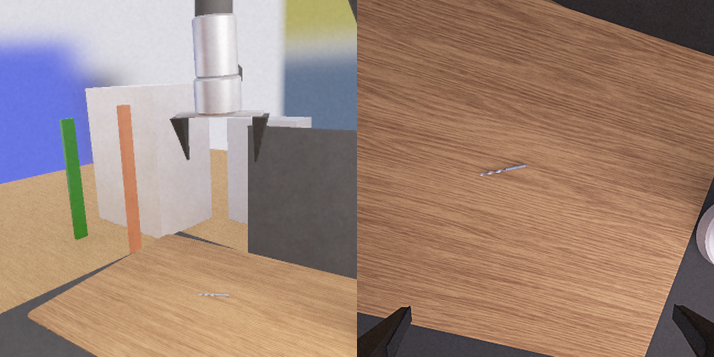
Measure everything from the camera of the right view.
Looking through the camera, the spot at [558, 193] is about 36.9 centimeters away.
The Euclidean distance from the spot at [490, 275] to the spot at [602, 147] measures 20.4 centimeters.
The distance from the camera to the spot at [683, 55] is 35.8 centimeters.
